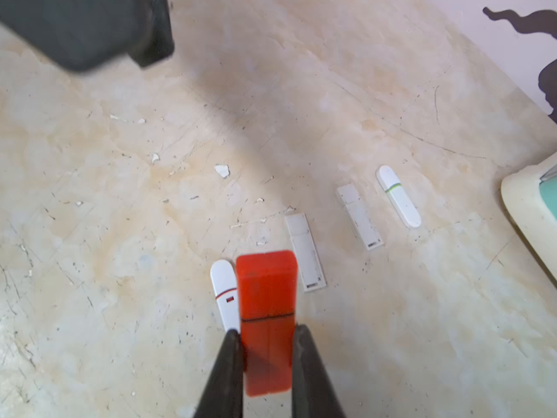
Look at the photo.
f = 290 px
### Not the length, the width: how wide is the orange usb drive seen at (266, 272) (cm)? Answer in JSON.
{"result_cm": 1.7}

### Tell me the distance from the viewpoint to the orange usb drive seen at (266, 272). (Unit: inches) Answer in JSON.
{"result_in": 3.2}

